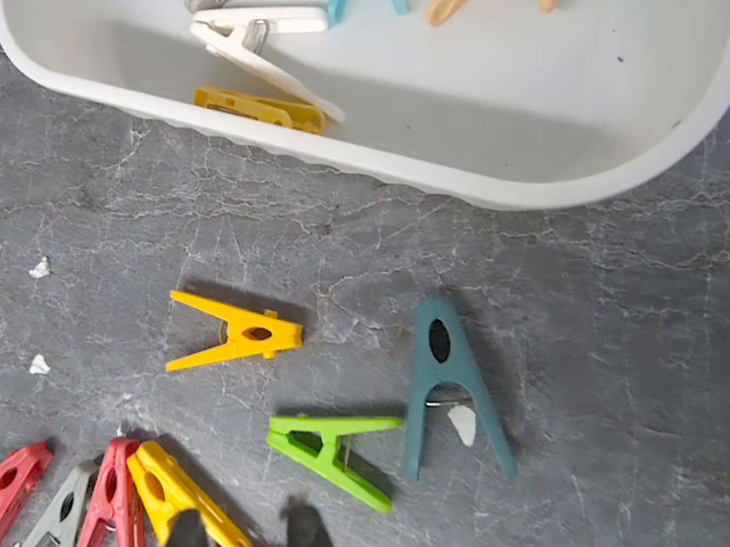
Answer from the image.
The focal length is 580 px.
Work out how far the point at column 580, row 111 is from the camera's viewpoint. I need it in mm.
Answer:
~225 mm.
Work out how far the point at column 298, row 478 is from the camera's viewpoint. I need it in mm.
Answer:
~225 mm.
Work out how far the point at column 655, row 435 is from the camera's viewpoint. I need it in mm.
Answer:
~215 mm.
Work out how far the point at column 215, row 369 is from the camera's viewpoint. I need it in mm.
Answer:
~233 mm.
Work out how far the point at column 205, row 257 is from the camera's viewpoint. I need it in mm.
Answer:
~238 mm.
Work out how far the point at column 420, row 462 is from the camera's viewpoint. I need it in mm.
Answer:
~210 mm.
